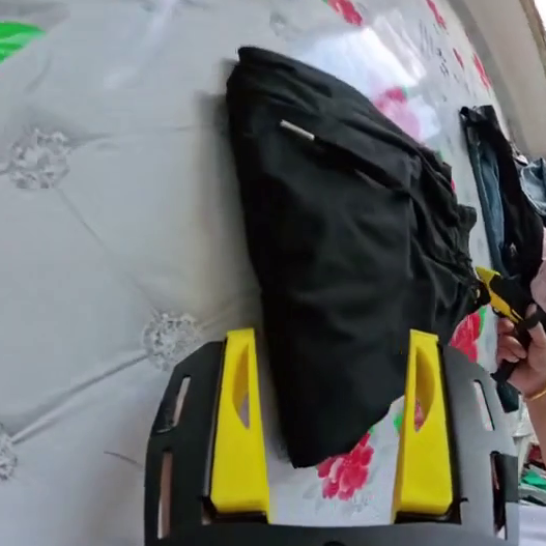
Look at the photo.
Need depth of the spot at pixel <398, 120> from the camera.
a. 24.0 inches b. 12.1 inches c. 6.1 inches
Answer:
b
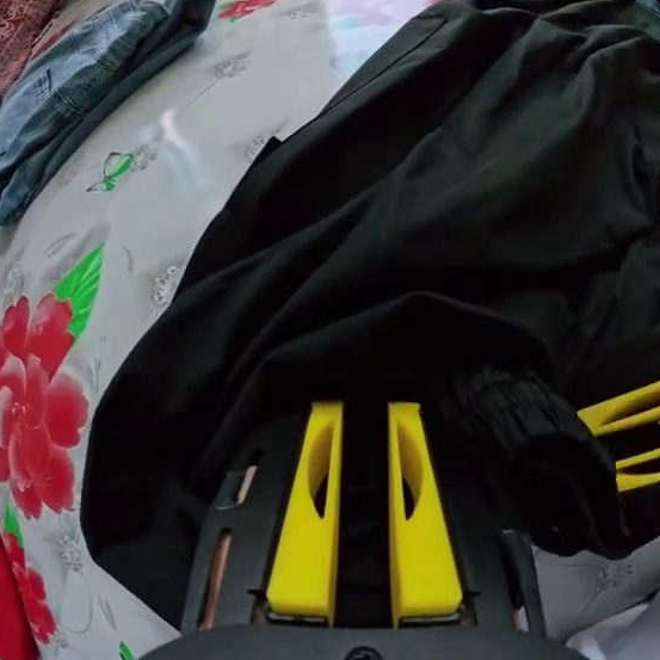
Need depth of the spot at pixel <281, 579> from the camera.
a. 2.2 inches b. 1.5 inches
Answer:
a
